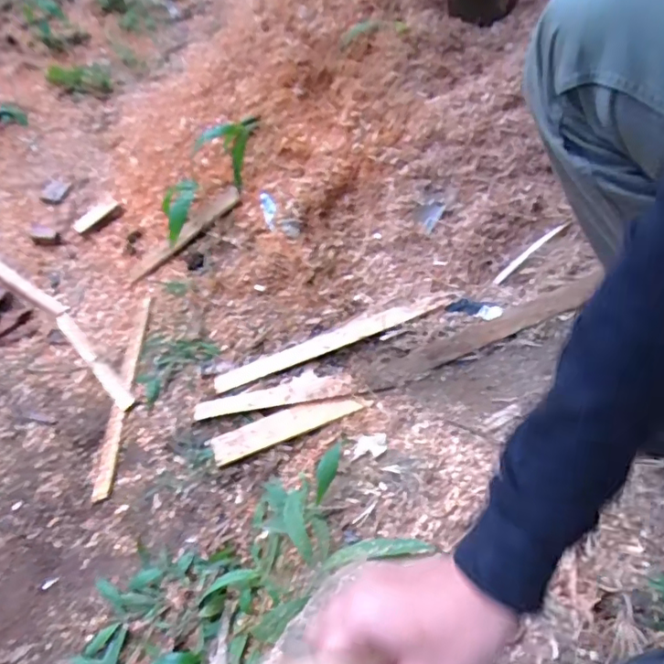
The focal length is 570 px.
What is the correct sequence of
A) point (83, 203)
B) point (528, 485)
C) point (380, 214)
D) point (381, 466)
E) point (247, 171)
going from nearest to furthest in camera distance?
point (528, 485) < point (381, 466) < point (380, 214) < point (247, 171) < point (83, 203)

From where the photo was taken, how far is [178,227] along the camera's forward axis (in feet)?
3.702

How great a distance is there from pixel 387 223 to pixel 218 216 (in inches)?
13.92

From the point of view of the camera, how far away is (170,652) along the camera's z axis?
627 mm

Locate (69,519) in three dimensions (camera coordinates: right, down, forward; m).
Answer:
(-0.379, 0.272, 0.823)

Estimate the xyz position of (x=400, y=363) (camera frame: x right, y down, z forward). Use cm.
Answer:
(9.8, 4.6, 82.2)

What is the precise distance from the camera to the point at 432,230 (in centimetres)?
90.8

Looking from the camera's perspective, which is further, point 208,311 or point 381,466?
point 208,311

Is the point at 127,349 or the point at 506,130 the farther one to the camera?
the point at 127,349

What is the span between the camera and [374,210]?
0.966m

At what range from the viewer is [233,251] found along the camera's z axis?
1.053m

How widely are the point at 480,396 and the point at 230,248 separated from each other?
0.549 meters

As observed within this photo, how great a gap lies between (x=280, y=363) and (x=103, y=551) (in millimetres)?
354

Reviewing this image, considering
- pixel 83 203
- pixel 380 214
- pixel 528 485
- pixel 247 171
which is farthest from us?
pixel 83 203

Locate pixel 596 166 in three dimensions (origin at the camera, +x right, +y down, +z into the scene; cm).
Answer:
(18.5, -11.5, 39.7)

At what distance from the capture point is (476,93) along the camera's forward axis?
0.891m

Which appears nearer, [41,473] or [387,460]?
[387,460]

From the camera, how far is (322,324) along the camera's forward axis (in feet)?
3.088

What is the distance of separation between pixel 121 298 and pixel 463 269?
68.0 centimetres

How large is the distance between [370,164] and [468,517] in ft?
1.997

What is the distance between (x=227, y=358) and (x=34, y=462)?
36.1 cm

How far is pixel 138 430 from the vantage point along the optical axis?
0.877m

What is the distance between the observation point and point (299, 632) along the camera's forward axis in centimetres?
48.1
